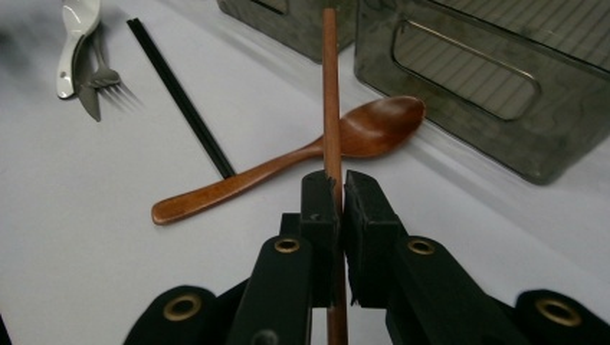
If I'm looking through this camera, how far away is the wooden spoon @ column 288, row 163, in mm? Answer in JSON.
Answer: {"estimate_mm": 198}
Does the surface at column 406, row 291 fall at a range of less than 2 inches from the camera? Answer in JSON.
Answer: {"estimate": false}
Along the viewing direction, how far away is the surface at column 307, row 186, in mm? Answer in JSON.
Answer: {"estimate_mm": 91}
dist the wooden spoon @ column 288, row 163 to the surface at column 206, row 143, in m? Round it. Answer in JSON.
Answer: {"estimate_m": 0.07}
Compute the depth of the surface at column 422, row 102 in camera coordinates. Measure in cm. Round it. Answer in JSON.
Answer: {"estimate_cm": 20}
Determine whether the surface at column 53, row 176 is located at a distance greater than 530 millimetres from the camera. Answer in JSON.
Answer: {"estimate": false}
